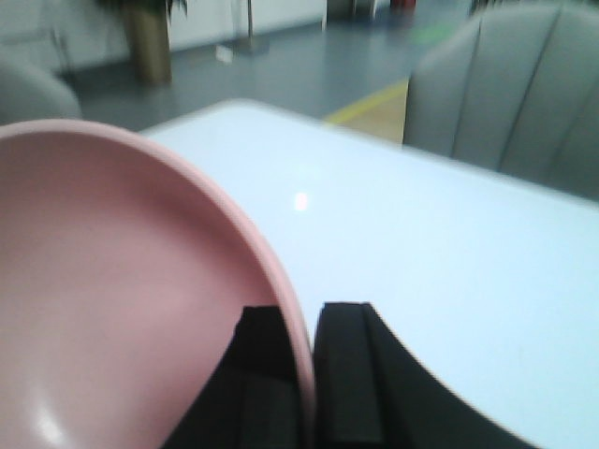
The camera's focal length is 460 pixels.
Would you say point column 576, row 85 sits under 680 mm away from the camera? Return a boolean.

False

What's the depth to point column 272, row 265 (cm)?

About 10 cm.

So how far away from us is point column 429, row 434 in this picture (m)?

Looks like 0.07 m.

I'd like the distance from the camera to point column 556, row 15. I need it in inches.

Point column 556, row 15 sits about 38 in away.

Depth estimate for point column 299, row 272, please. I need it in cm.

Close to 48 cm.

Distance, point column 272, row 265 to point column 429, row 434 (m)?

Around 0.04 m, point to point.

